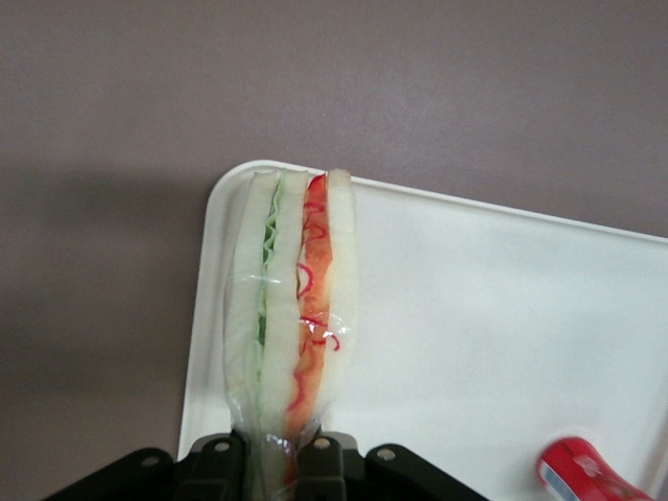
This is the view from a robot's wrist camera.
Based on this photo, what's the distance between the sandwich at (293, 303) and the tray at (501, 303) in centimeters? Answer in a sentence. -> It's about 21.3 cm.
I need the actual distance from the spot at pixel (100, 26) to the spot at pixel (596, 254), not the on-screen one. Give it in centimeters. Tell me briefly. -> Approximately 35.6 cm.
Which has the larger depth value, the tray at (501, 303) or the sandwich at (293, 303)? Answer in a sentence. -> I'd go with the tray.
Give an estimate of the distance between the spot at pixel (92, 242) and the spot at pixel (500, 135). Give it in centimeters. Answer in a sentence. -> The distance is about 27.1 cm.
Camera-to-spot at pixel (92, 242) range in centimeters? Tell me briefly. -> 24.8 cm, roughly.
